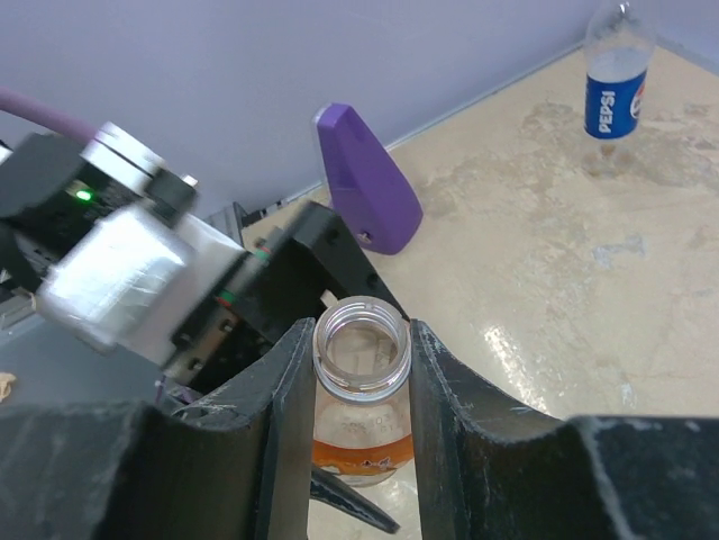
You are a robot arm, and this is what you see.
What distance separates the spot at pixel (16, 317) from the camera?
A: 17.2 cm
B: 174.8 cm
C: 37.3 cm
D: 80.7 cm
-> D
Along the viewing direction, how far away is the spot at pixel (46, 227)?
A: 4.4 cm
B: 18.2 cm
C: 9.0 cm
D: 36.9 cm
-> B
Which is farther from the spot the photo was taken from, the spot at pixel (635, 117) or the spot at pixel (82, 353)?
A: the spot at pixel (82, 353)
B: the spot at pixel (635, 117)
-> A
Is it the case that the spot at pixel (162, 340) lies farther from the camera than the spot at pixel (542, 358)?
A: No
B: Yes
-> A
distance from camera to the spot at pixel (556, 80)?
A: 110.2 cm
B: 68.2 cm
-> B
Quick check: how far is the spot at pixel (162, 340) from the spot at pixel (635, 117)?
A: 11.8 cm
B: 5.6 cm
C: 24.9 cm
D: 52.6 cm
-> D
